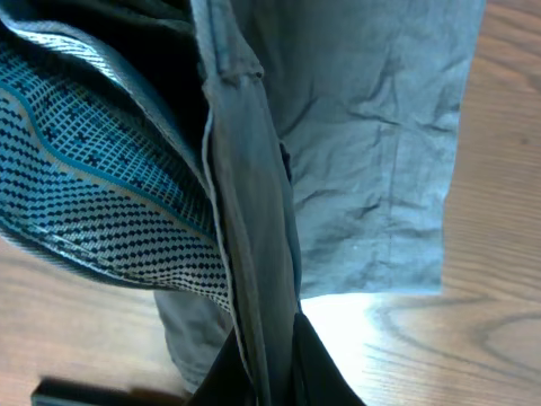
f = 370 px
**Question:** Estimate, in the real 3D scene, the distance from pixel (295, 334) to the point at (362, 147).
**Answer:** around 9.6 in

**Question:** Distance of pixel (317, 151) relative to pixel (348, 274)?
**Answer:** around 4.7 in

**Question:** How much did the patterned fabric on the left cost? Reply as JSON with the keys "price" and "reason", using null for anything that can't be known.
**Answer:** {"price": null, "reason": "The photo doesn't show what the fabric cost."}

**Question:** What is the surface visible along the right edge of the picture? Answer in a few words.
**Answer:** A wood-grain surface

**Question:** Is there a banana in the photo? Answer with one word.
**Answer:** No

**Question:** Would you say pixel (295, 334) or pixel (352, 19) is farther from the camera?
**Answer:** pixel (352, 19)

